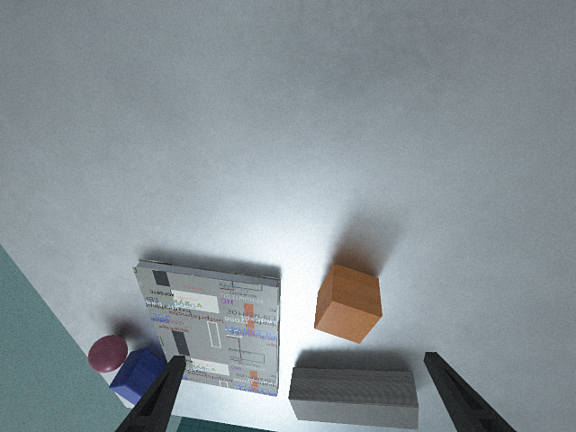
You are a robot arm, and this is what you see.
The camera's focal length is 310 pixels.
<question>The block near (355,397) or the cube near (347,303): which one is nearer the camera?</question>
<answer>The cube.</answer>
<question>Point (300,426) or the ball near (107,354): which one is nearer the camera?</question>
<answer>The ball near (107,354).</answer>
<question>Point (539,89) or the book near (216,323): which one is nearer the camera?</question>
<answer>Point (539,89).</answer>
